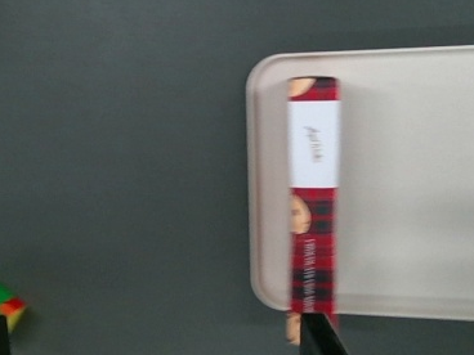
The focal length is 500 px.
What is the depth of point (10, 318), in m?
0.56
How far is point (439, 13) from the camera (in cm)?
43.2
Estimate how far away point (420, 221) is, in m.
0.47
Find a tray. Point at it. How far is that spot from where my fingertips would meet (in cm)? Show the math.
Where the fingertips would meet: at (150, 315), depth: about 16.3 cm
Tray: at (468, 174), depth: about 45.2 cm
Forward = object depth - fingertip depth = 45.2 - 16.3 = 28.9 cm
Right of the fingertips: about 26.7 cm
Down from the fingertips: about -3.6 cm
Straight-line distance = sqrt(forward^2 + right^2 + down^2) = sqrt(28.9^2 + 26.7^2 + (-3.6)^2) = 39.5 cm
